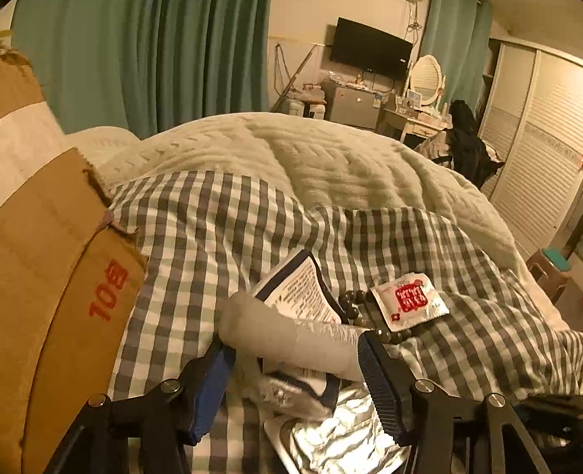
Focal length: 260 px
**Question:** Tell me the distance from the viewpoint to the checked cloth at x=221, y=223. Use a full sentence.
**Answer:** The distance from the camera to the checked cloth at x=221, y=223 is 23.0cm.

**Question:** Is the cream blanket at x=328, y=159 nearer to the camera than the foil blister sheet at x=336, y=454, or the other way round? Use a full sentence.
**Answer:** The foil blister sheet at x=336, y=454 and the cream blanket at x=328, y=159 differ in depth, and the closer of them is the foil blister sheet.

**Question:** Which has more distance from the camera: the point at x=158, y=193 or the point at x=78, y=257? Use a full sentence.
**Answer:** Checking the point at x=78, y=257 against the point at x=158, y=193, the farther from the camera turns out to be the point at x=158, y=193.

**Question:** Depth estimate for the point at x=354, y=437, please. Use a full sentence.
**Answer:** The point at x=354, y=437 lies at roughly 11.2cm from the camera.

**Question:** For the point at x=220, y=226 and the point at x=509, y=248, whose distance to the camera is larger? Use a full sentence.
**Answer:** In this photo, of the point at x=220, y=226 and the point at x=509, y=248, the more distant one is the point at x=509, y=248.

